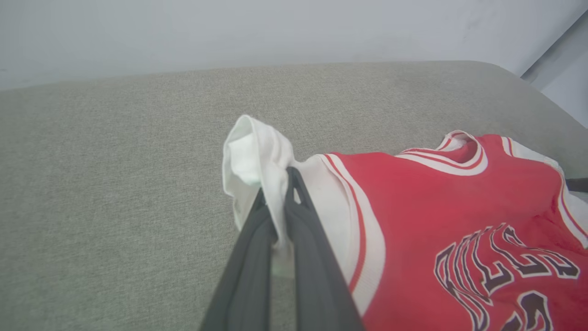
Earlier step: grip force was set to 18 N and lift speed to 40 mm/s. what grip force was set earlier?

18 N

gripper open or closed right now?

closed, pinching fabric

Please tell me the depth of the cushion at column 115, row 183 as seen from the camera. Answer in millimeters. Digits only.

199

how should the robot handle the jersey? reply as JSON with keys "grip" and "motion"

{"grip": "gentle pinch on the fabric", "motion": "slow, without yanking"}

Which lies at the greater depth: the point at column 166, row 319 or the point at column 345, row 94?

point at column 345, row 94

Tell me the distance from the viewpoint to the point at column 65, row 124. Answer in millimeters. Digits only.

238

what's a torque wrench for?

It tightens bolts to a set torque.

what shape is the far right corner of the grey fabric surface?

It's rounded.

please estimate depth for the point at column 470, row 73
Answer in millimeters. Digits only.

441

